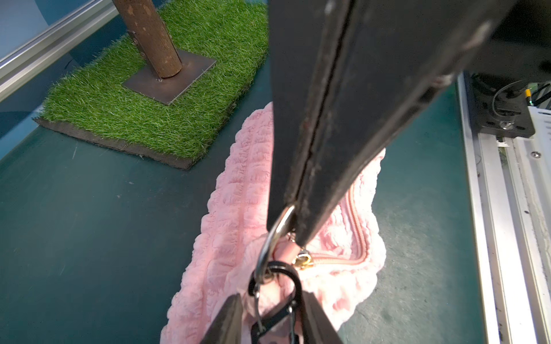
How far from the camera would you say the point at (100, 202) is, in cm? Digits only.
25.8

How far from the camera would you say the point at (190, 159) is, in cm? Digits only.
27.6

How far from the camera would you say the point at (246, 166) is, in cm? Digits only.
17.4

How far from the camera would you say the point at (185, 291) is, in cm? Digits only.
12.5

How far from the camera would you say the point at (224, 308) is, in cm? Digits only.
7.4

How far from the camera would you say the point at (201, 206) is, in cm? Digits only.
24.8

